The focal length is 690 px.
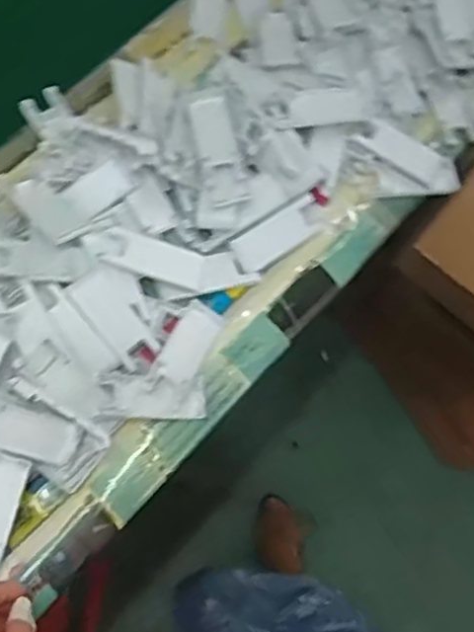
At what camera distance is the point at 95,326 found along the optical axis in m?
0.624

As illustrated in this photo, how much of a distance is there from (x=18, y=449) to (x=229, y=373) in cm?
20.7

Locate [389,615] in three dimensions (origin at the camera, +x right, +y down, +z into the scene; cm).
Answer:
(28.5, 56.8, 130.2)

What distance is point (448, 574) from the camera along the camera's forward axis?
1.328 metres

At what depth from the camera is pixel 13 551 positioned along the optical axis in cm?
56.9

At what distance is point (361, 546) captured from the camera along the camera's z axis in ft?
4.390

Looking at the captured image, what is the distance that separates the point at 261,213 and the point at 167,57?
0.215m

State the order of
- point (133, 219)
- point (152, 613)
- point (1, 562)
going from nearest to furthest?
point (1, 562), point (133, 219), point (152, 613)

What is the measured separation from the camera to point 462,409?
123.2 cm

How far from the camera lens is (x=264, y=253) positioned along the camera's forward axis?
69.2 centimetres

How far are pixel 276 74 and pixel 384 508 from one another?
2.986ft

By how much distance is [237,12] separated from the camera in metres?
0.804

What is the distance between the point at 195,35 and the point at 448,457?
95.9 cm

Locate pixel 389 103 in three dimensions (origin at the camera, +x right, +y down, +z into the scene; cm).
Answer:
(16.1, -22.7, 78.2)

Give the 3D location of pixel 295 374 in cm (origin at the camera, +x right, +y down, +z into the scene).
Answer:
(11.4, 12.0, 139.5)

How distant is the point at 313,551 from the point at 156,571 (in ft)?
0.992

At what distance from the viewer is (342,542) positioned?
1.331 m

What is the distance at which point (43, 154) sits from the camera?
674 mm

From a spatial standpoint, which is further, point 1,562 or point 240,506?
point 240,506

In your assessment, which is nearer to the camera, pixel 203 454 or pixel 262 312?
pixel 262 312

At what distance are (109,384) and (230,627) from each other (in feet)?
0.877

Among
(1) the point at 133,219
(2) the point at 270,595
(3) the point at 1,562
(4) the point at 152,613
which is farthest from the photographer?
(4) the point at 152,613

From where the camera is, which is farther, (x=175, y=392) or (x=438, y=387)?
(x=438, y=387)
